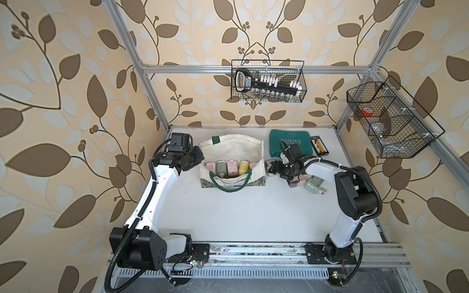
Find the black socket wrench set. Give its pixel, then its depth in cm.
(260, 86), 86.5 cm
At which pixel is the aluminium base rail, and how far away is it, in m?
(229, 254), 0.763 m
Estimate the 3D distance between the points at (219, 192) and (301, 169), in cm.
37.5
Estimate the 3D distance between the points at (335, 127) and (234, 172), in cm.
79.5
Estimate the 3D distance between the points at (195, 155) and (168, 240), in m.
0.302
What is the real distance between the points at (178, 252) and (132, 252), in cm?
21.7
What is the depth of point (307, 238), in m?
0.802
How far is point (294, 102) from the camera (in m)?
0.902
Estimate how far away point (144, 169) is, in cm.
97.4
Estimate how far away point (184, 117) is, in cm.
120.2
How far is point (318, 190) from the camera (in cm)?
88.8
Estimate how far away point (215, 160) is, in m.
0.975
